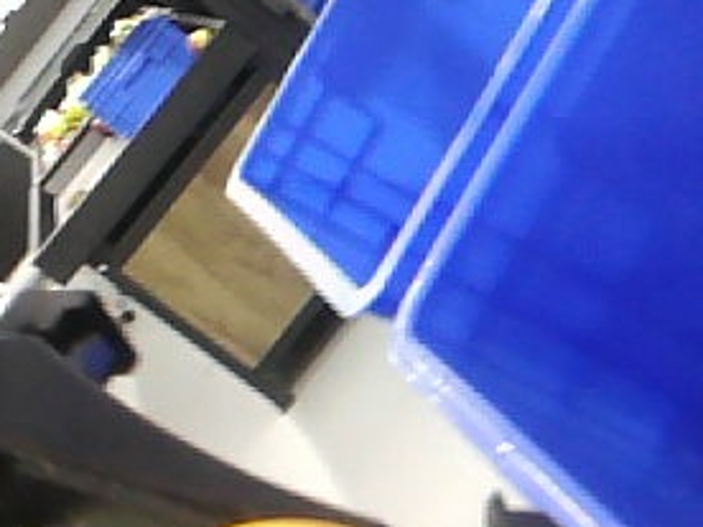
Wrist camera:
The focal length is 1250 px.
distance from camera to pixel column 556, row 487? about 15.1 inches
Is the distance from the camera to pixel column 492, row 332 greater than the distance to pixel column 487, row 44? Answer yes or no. no
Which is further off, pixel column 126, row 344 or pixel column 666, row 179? pixel column 666, row 179
